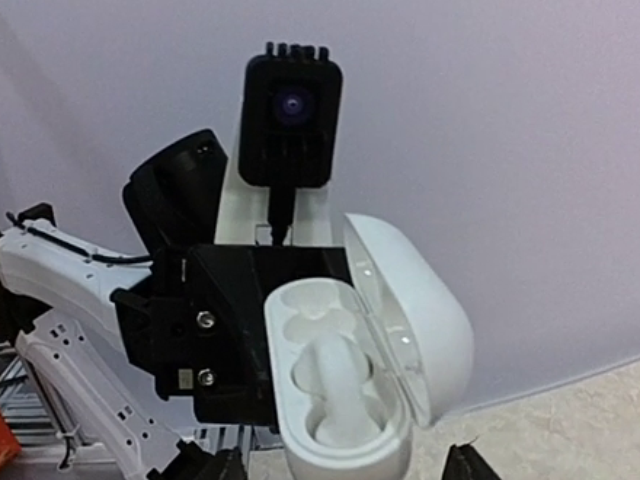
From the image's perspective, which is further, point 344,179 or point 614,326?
point 614,326

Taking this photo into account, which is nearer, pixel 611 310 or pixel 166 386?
pixel 166 386

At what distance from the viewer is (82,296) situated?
34.1 cm

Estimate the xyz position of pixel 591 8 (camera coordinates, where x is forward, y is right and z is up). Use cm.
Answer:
(52.2, 34.8, 29.6)

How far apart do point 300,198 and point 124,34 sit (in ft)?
1.439

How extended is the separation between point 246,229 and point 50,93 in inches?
18.58

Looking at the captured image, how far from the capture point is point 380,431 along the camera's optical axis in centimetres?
7.8

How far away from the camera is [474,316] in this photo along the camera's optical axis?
26.08 inches

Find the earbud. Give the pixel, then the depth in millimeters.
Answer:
[333,381], 84 millimeters

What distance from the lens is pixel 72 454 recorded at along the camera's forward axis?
2.194 ft

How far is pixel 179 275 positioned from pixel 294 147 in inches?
2.67

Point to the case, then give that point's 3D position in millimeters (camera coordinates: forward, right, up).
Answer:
(344, 453), at (74, 4, -34)

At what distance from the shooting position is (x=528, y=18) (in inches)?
20.72

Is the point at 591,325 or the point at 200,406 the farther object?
the point at 591,325

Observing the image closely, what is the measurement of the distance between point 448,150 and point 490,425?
0.373 metres

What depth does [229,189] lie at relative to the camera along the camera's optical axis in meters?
0.206

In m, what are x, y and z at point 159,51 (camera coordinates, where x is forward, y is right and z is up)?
(0.520, -0.186, 0.213)

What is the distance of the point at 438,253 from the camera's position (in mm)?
627

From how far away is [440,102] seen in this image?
0.559 metres
